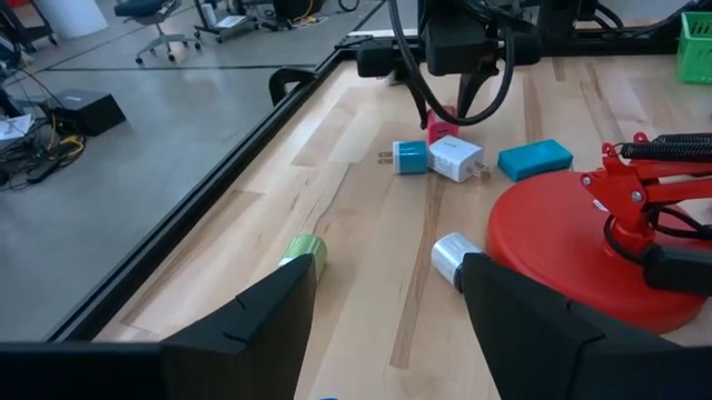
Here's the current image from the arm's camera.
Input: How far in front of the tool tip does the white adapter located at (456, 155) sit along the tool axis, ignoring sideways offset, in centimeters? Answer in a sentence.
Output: The gripper's remaining advance to be level with the white adapter located at (456, 155) is 25.5 cm.
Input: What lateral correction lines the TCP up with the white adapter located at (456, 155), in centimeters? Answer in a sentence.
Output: Centering the tool tip on the white adapter located at (456, 155) calls for a sideways translation of 8.5 cm to the right.
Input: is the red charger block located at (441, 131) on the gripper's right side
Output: Yes.
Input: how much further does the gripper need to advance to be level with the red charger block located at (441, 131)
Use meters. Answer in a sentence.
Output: Only counting the approach direction, the red charger block located at (441, 131) is forward of the fingertip plane by 0.312 m.
